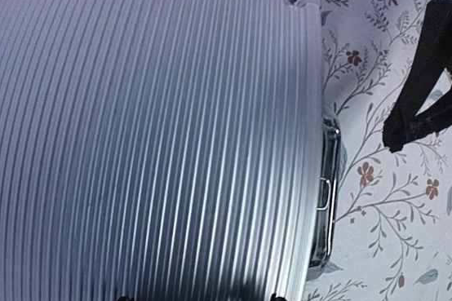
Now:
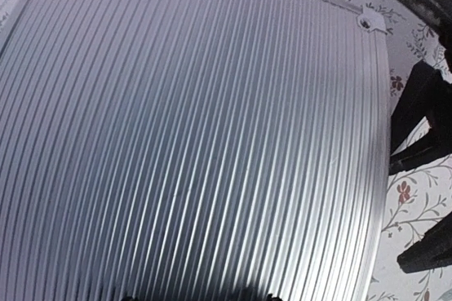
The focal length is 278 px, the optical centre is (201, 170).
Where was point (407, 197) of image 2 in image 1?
[370, 179]
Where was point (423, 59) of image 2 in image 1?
[384, 29]
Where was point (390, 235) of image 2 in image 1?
[352, 220]
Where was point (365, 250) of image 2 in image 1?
[296, 248]
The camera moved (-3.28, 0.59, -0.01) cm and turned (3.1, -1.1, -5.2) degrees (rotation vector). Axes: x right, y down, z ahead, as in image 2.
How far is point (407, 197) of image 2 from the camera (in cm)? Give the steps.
In image 1: (370, 179)
Lens distortion: too large to triangulate
Depth by eye ≈ 16.6 cm
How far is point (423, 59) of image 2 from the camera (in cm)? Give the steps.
In image 1: (384, 29)
Lens distortion: too large to triangulate
Depth by eye ≈ 18.5 cm
